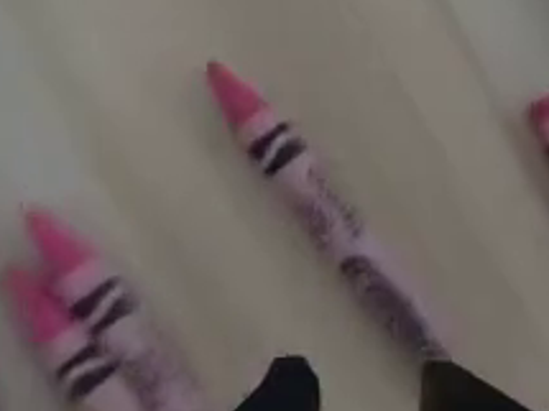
Report the depth value at point (389, 164). A rough figure will do. Reply in plain English. -> The depth of point (389, 164) is 16 centimeters.
Depth of point (522, 340) from the viewer? A rough figure will do. Reply in plain English. -> As far as I can tell, point (522, 340) is 16 centimeters from the camera.
How far away does point (407, 289) sit from the point where this was shot? A rough figure will do. Reply in plain English. -> As far as I can tell, point (407, 289) is 15 centimeters from the camera.
please estimate depth for point (379, 210)
A rough figure will do. Reply in plain English. -> Point (379, 210) appears at a camera distance of 16 centimeters.
What distance separates point (494, 162) from the camera? A rough figure will do. Reply in plain English. -> The estimated depth of point (494, 162) from the camera is 16 centimeters.
